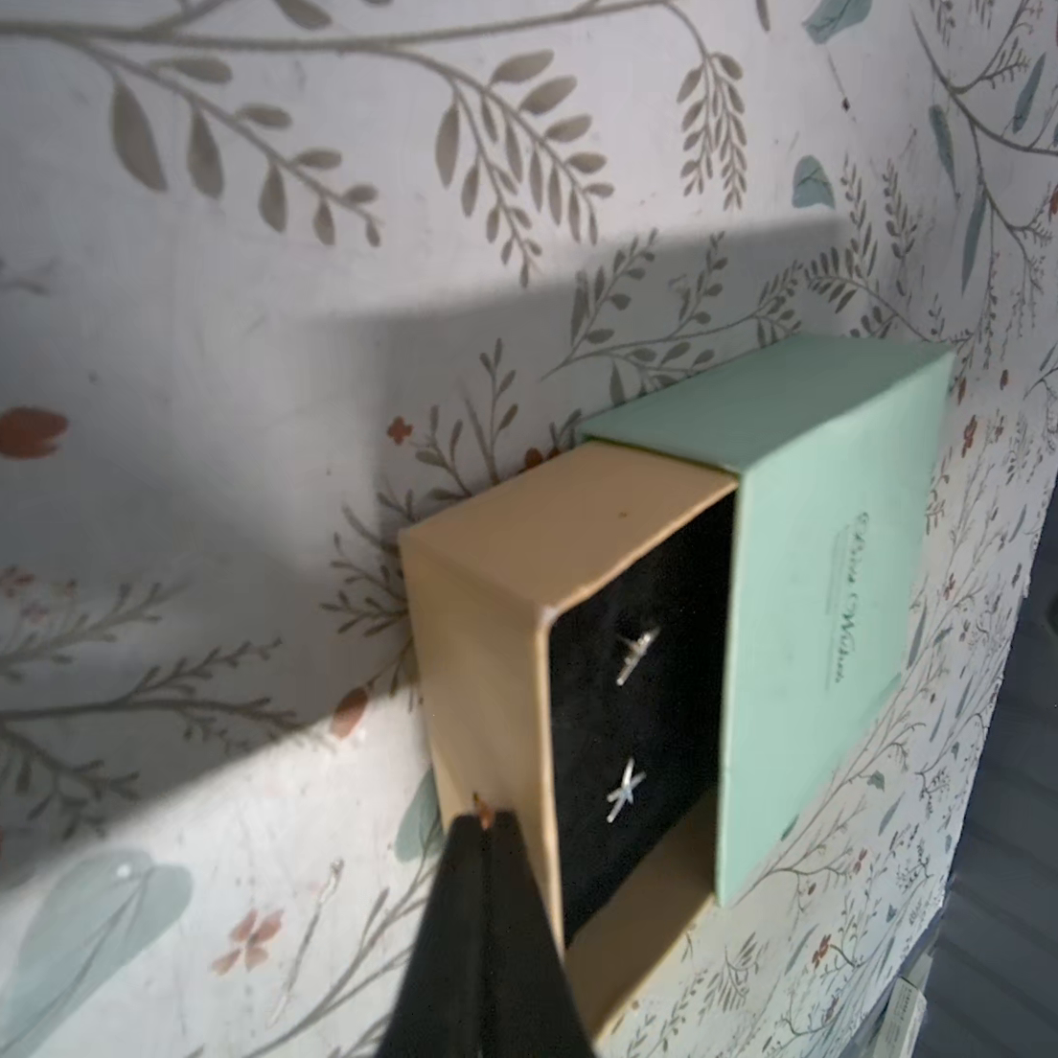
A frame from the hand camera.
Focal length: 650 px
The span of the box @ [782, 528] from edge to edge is 12.4 centimetres.
